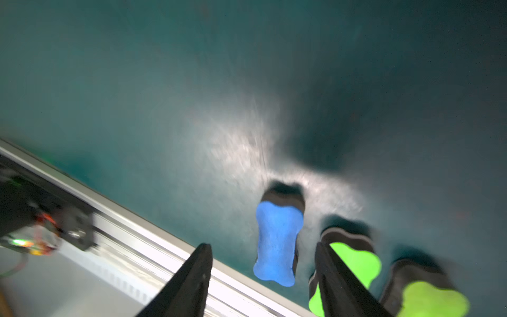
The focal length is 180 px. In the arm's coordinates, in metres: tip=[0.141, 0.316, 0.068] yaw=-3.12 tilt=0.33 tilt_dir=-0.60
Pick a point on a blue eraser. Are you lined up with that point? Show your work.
Blue eraser: pixel (278, 220)
Spot straight below the gripper: (278, 214)
Error right in the picture ~ 0.001 m
Error up in the picture ~ -0.005 m
Picture right, in the arm's axes = (cos(yaw), sin(yaw)) = (cos(-3.12), sin(-3.12)) = (-1.000, -0.022)
Picture up, in the arm's axes = (-sin(yaw), cos(yaw)) = (0.022, -1.000)
Move = error right * picture right + error up * picture up = 0.001 * (-1.000, -0.022) + (-0.005) * (0.022, -1.000) = (-0.001, 0.005) m
New position = tip + move = (0.141, 0.316) + (-0.001, 0.005) = (0.140, 0.321) m
Length of the move = sqrt((-0.001)**2 + 0.005**2) = 0.005 m
Lined up (within 0.02 m)? 0.005 < 0.02, so yes
